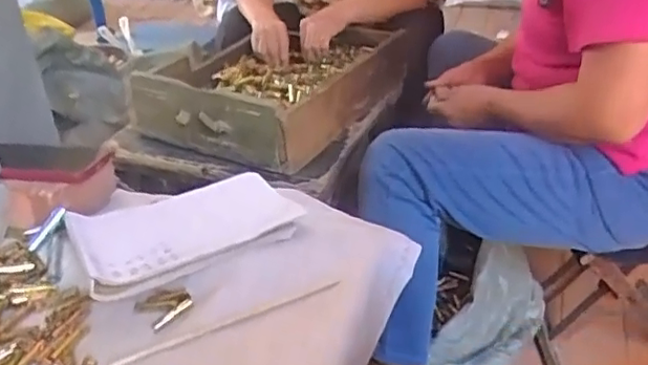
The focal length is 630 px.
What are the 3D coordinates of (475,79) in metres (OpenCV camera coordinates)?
(0.279, -0.190, 1.163)

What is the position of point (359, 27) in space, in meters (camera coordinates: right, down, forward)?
(0.070, -0.309, 1.263)

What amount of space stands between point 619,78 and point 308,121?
45.1 cm

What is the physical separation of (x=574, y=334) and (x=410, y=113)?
54.0cm

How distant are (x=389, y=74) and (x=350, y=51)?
12.1cm

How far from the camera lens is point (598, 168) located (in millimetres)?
891

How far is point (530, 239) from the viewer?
98.4 centimetres

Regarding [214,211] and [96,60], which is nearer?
[214,211]

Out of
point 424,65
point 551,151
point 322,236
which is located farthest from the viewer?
point 424,65

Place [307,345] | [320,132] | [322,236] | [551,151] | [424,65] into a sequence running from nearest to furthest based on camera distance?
1. [307,345]
2. [322,236]
3. [551,151]
4. [320,132]
5. [424,65]

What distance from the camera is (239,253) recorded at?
587 mm

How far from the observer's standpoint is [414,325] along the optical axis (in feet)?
3.192

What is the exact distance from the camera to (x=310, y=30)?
123.0 centimetres

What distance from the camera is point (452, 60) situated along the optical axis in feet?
4.447

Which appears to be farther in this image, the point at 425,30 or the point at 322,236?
the point at 425,30

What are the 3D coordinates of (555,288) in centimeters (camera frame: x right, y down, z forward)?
(46.0, 21.2, 125.7)

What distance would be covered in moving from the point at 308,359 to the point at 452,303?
813 mm

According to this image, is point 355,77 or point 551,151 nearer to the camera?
point 551,151

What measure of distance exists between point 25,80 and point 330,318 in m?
0.631

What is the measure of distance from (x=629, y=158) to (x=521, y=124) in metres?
0.187

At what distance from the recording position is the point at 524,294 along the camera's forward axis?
1.164m

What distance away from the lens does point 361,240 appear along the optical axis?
0.601 metres

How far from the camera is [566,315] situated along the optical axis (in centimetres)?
118.6
